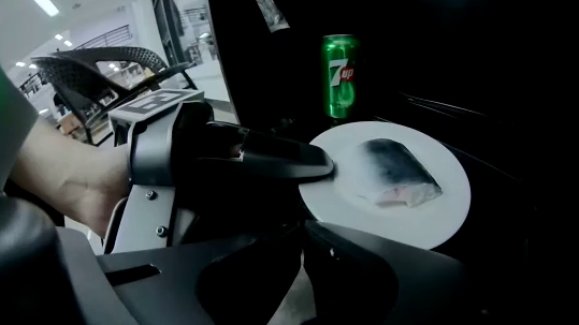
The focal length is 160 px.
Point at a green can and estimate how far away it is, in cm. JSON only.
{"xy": [339, 48], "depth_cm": 16.3}
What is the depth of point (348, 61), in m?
0.166
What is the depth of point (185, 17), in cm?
154.4
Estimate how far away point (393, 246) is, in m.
0.066
